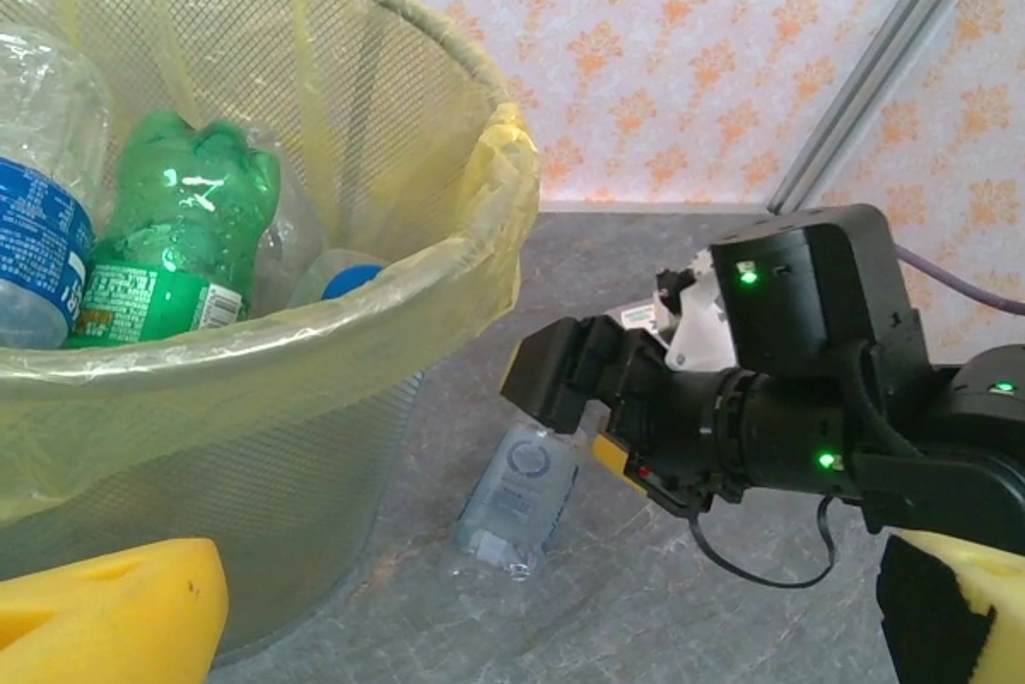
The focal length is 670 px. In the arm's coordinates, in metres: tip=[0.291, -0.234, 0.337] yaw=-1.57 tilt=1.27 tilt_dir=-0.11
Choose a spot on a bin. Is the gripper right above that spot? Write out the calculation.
Bin: pixel (344, 337)
Where the gripper would land: below the image
Gap right in the image ≈ -0.039 m
Gap up in the image ≈ 0.077 m
Image right, in the arm's axes = (cos(yaw), sin(yaw)) = (cos(-1.57), sin(-1.57)) = (0.001, -1.000)
Image up, in the arm's axes = (-sin(yaw), cos(yaw)) = (1.000, 0.001)
Move = gap right × image right + gap up × image up = -0.039 × (0.001, -1.000) + 0.077 × (1.000, 0.001) = (0.077, 0.039) m
Target = tip + move = (0.291, -0.234) + (0.077, 0.039) = (0.368, -0.195) m
Length of the move = √(0.077² + 0.039²) = 0.086 m
Lined up (within 0.02 m)? 0.086 ≥ 0.02, so no
